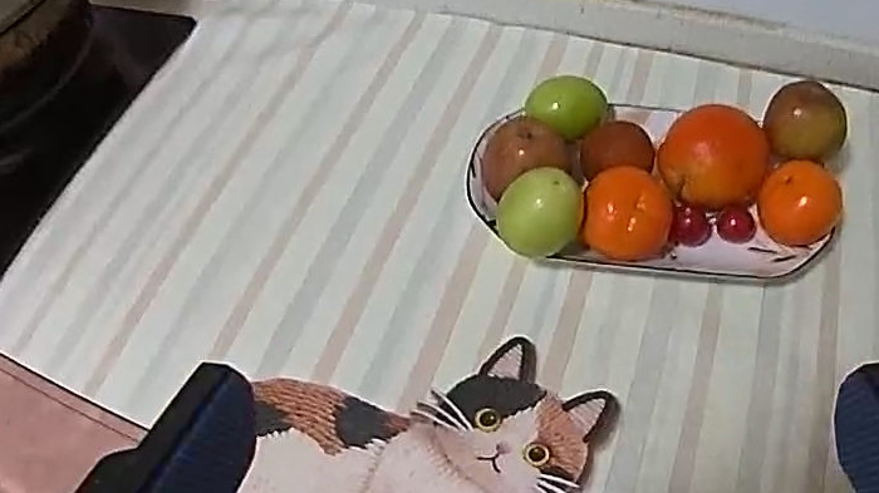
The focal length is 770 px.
For the big orange seen at (713,157), the width is eight centimetres.
The real-world width of the green apple seen at (539,213) is close to five centimetres.
The fruit plate has a depth from the camera of fifty-four centimetres.
